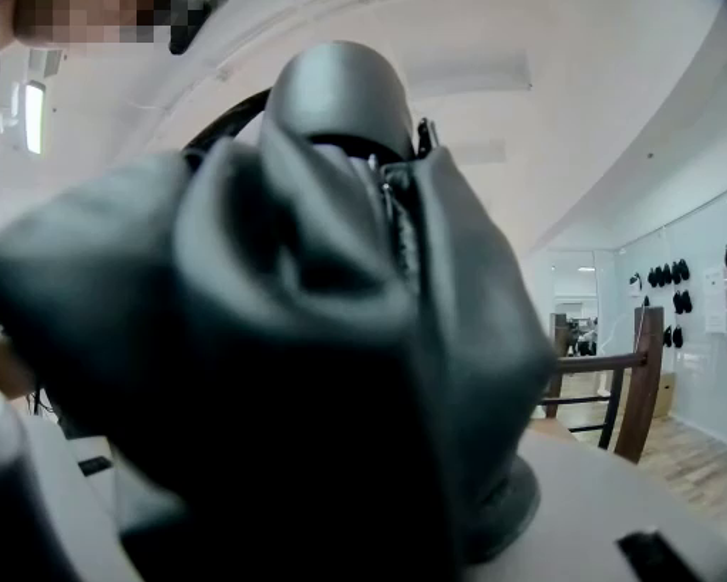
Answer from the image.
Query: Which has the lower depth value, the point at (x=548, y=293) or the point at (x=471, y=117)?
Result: the point at (x=471, y=117)
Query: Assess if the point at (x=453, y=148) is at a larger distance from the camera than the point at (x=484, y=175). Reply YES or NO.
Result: NO
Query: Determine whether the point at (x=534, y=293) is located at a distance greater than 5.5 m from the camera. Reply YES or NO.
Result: NO
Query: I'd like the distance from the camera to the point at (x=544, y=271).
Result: ~2.83 m
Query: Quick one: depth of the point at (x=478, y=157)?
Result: ~2.87 m
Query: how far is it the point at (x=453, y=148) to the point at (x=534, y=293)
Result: ~2.53 m
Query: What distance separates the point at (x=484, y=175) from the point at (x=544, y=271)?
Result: ~1.90 m
